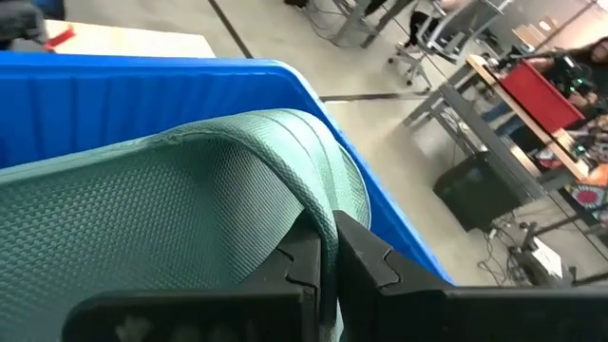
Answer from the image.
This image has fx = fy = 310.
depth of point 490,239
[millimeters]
Point 490,239 sits about 2699 millimeters away.

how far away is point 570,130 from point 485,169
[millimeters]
The distance is about 961 millimeters.

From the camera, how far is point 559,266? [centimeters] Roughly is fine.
Looks like 276 centimeters.

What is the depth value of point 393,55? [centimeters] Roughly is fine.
It's 389 centimeters away.

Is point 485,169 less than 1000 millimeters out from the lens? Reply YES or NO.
NO.

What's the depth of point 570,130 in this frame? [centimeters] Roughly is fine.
260 centimeters from the camera.

